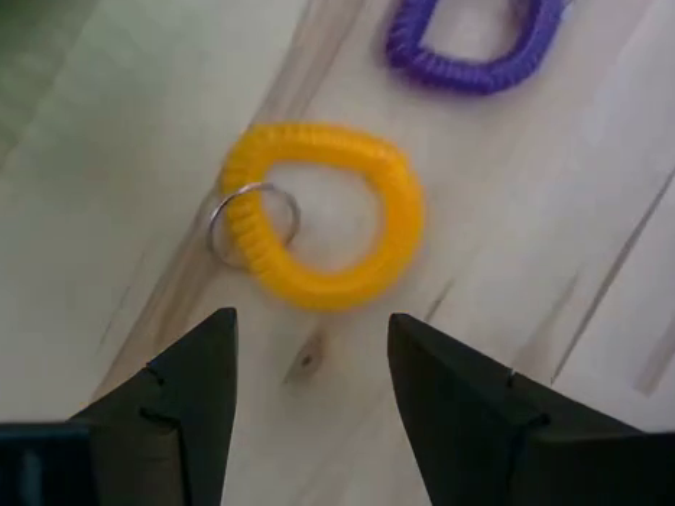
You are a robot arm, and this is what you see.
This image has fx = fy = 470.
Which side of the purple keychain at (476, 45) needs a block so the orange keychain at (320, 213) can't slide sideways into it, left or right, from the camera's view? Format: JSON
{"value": "left"}
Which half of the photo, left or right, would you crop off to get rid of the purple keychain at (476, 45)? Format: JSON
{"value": "right"}
